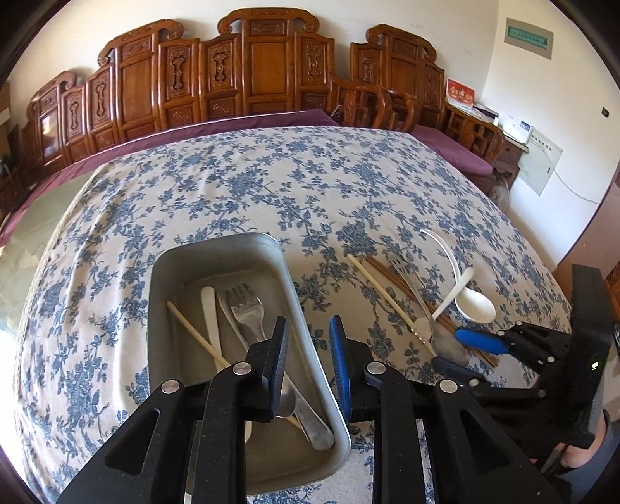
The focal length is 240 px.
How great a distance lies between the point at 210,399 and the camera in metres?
0.06

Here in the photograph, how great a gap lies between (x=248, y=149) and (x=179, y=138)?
0.62 metres

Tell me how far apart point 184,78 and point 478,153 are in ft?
5.40

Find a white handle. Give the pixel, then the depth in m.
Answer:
[209, 310], 0.208 m

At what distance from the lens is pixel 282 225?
1.010 ft

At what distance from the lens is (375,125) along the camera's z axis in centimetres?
73.0

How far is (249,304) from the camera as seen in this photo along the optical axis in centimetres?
21.0

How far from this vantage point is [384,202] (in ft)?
1.20

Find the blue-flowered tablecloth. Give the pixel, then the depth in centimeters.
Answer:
(271, 186), 36.7 centimeters

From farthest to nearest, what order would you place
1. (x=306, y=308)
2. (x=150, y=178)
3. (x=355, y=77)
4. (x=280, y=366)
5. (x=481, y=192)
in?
(x=355, y=77) > (x=481, y=192) > (x=150, y=178) > (x=306, y=308) > (x=280, y=366)

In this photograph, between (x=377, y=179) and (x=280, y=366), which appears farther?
(x=377, y=179)

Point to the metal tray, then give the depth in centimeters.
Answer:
[217, 252], 22.2 centimeters

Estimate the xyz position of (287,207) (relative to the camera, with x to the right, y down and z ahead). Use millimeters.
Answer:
(-31, -80, 334)

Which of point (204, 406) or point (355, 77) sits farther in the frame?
point (355, 77)

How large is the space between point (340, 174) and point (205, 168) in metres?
0.26

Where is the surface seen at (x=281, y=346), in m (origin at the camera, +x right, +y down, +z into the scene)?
(-0.012, 0.036, 0.098)

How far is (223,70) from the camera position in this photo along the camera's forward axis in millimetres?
830

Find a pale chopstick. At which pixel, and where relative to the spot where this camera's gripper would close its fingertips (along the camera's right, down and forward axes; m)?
[190, 330], offset (-0.106, 0.024, 0.057)

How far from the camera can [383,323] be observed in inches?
8.93

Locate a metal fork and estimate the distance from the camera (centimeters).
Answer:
(246, 310), 20.3 centimeters

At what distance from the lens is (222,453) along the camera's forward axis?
4.2cm

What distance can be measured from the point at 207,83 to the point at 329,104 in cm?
64.8
